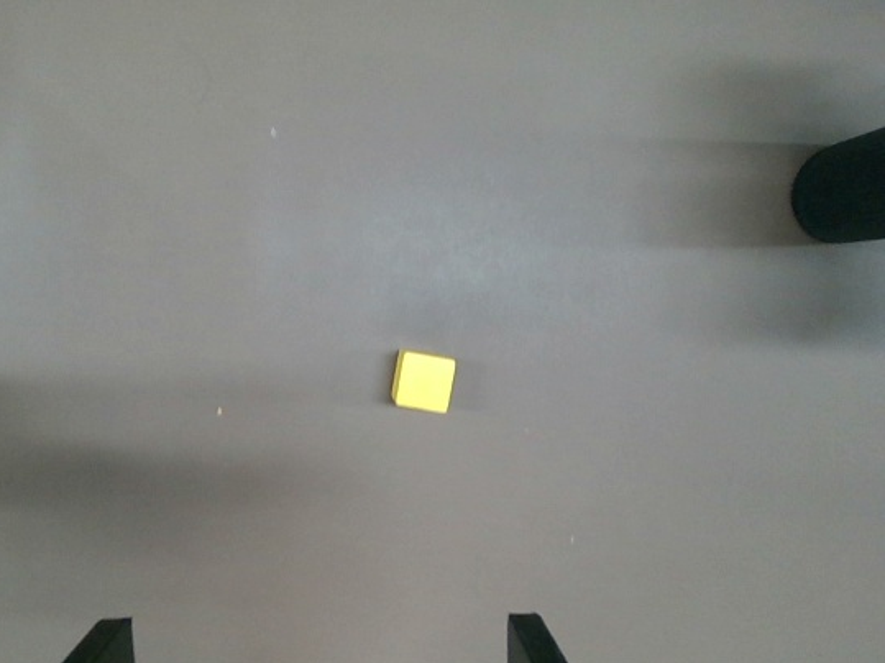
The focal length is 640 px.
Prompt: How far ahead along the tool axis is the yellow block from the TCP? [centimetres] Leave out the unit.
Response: 43.3

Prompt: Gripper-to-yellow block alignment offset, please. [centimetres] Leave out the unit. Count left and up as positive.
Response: (-7.0, 2.4)

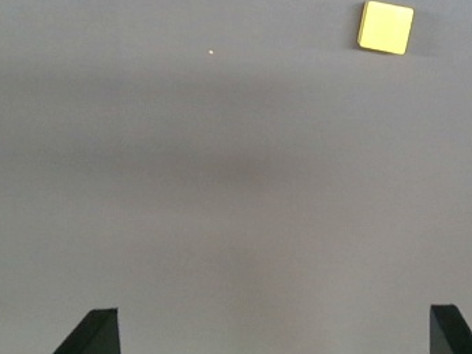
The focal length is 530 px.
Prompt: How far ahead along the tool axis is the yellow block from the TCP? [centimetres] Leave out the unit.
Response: 41.6

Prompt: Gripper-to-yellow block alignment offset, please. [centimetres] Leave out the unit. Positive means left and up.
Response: (-9.6, 12.0)

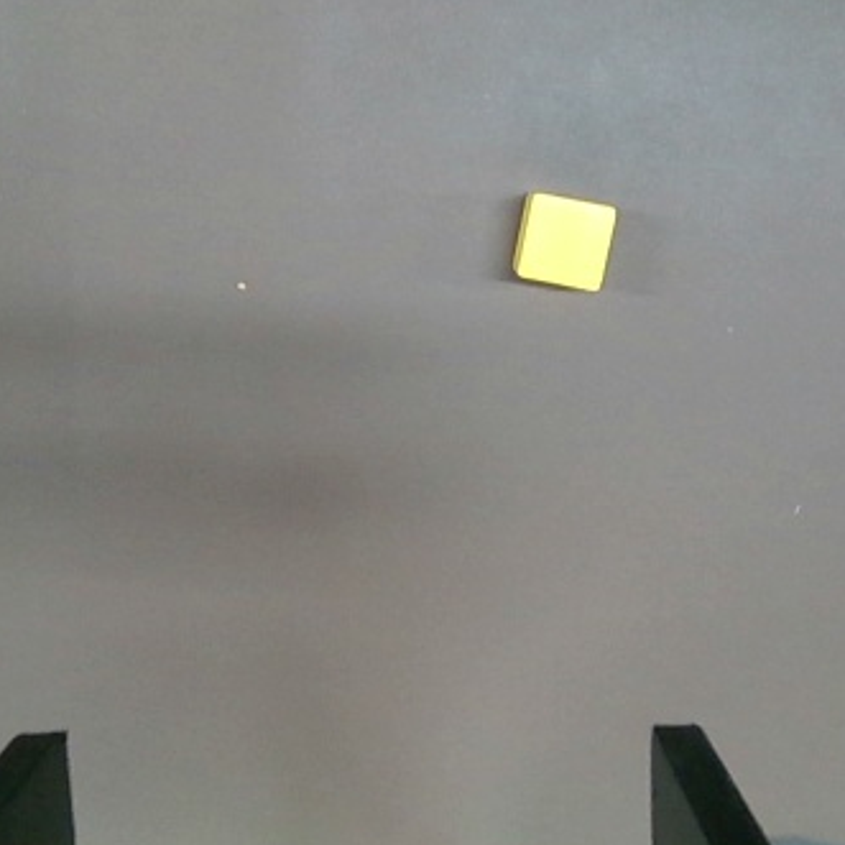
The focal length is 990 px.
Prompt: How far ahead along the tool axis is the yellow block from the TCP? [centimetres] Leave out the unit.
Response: 42.1

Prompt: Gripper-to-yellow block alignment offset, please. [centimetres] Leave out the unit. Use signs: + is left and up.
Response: (-9.4, 9.9)

